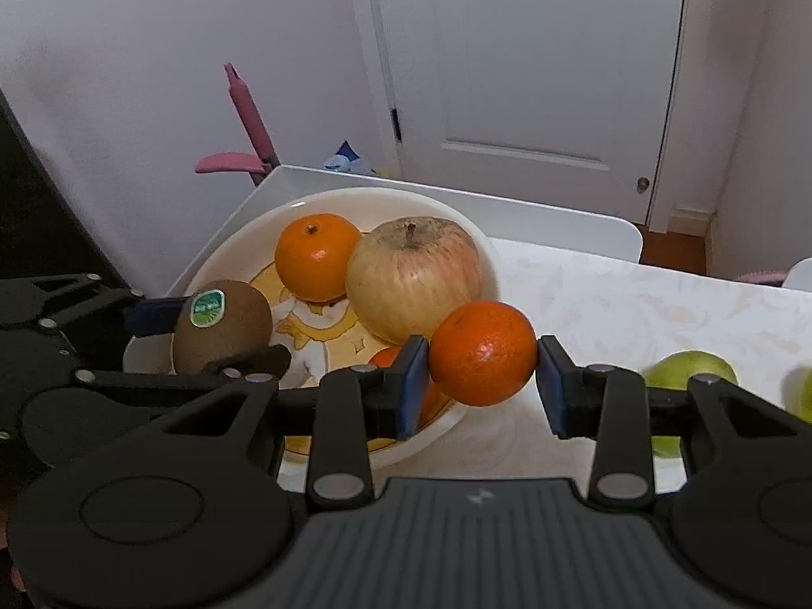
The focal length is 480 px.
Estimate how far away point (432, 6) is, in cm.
111.9
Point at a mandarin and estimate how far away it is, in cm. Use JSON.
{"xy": [482, 352], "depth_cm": 12.8}
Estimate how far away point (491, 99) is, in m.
1.267
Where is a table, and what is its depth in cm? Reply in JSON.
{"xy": [698, 313], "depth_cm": 27.6}
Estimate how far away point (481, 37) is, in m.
1.147
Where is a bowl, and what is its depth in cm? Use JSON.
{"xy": [491, 257], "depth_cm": 27.9}
